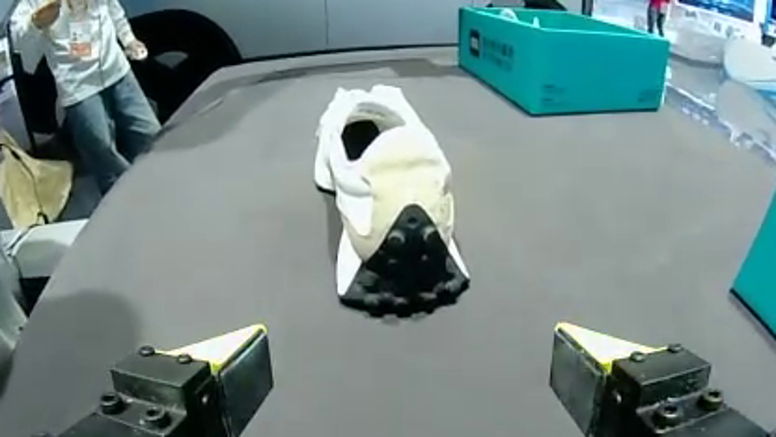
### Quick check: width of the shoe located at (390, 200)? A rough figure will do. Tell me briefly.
Looks like 76 mm.

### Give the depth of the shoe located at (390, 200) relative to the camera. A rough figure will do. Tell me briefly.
222 mm from the camera.

